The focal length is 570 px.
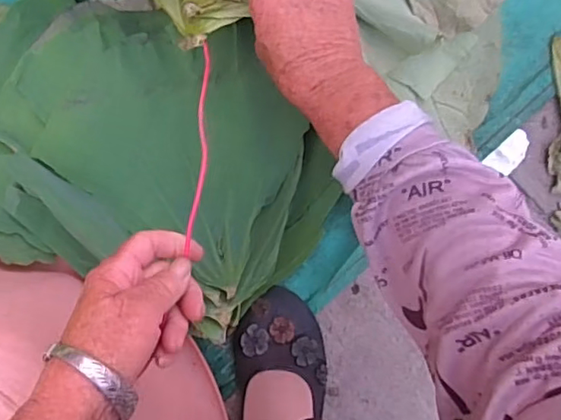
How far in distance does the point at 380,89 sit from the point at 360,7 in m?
0.11

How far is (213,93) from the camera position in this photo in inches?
21.42

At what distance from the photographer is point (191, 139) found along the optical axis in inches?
21.38

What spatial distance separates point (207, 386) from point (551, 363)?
343 mm

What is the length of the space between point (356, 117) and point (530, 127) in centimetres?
33.0

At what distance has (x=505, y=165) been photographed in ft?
1.99

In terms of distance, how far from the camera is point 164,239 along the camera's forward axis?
0.38m

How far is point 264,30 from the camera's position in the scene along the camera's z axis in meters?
0.39

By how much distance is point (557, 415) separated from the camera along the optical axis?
10.17 inches

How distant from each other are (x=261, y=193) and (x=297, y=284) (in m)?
0.11

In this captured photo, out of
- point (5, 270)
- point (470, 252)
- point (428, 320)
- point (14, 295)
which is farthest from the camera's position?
point (5, 270)

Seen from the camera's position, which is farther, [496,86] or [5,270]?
[496,86]

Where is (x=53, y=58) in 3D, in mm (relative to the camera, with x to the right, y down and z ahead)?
(-229, -154, 539)

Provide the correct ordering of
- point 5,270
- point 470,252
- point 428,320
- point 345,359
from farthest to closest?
point 345,359
point 5,270
point 428,320
point 470,252

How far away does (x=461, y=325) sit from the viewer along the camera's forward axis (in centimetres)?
31.6

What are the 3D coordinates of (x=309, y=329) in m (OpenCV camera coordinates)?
(0.025, 0.111, 0.567)

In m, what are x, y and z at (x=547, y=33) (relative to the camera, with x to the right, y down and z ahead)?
(0.280, -0.190, 0.611)

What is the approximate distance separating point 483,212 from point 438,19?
248 mm

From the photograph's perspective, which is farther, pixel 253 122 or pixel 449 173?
pixel 253 122

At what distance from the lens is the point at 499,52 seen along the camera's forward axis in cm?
60.6

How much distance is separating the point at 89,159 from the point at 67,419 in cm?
29.8

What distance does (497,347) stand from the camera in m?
0.31

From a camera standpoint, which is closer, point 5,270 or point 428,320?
point 428,320
